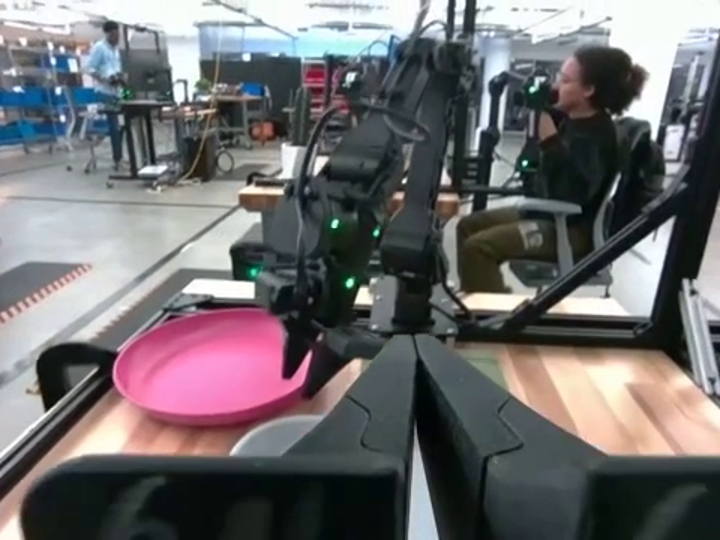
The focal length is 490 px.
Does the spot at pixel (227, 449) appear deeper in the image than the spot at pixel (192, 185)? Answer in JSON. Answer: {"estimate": false}
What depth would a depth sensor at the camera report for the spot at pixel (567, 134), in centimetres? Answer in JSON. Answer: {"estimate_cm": 188.4}
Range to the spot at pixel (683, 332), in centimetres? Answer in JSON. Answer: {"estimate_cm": 66.2}
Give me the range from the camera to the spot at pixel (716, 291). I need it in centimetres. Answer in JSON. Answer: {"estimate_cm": 287.8}
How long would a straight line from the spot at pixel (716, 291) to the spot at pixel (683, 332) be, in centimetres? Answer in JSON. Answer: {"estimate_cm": 280.6}
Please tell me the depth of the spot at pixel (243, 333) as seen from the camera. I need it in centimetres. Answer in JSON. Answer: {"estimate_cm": 69.4}
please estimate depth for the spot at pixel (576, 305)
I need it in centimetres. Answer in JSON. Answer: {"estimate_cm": 80.7}
